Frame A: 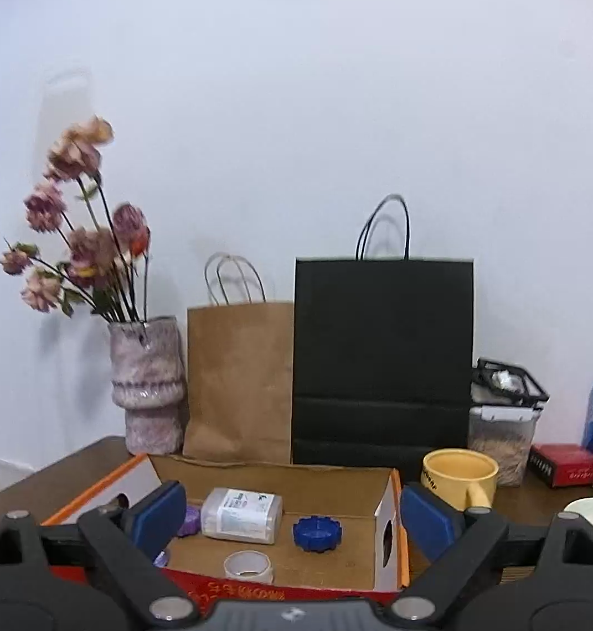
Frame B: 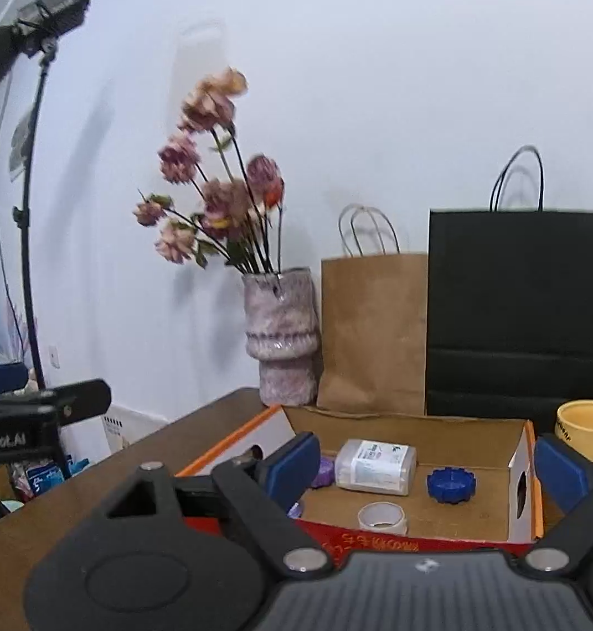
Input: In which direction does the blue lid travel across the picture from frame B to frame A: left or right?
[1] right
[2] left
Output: 2
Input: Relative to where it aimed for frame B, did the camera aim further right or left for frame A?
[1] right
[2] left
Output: 1
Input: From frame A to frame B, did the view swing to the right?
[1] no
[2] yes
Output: 1
